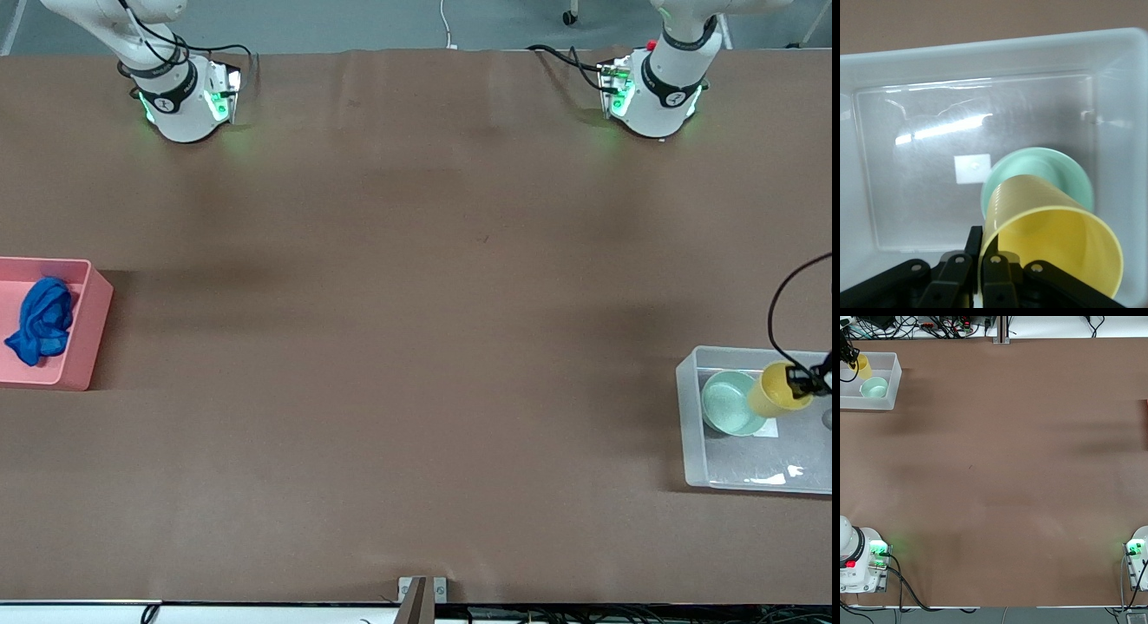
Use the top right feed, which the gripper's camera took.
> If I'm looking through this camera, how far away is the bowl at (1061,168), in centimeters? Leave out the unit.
29.2
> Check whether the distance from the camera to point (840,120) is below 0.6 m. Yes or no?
Yes
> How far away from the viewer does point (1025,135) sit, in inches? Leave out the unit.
12.0
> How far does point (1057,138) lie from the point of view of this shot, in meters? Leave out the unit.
0.304
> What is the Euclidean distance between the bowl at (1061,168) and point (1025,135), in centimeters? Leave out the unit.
5.9
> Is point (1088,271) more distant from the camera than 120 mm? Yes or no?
Yes
